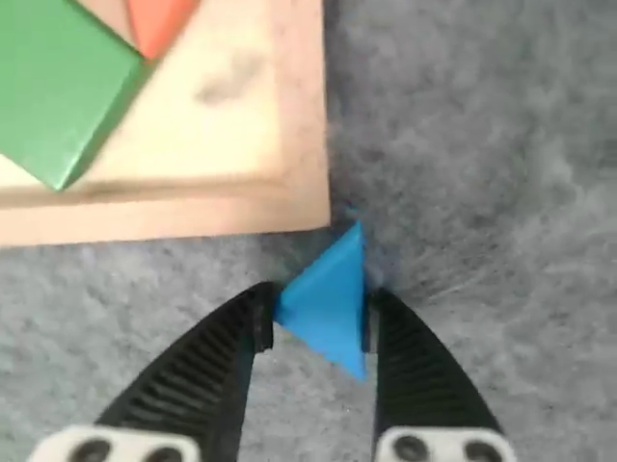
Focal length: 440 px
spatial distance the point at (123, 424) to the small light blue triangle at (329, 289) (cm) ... 6.0
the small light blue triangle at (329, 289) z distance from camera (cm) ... 12.0
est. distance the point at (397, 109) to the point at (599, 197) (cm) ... 5.5
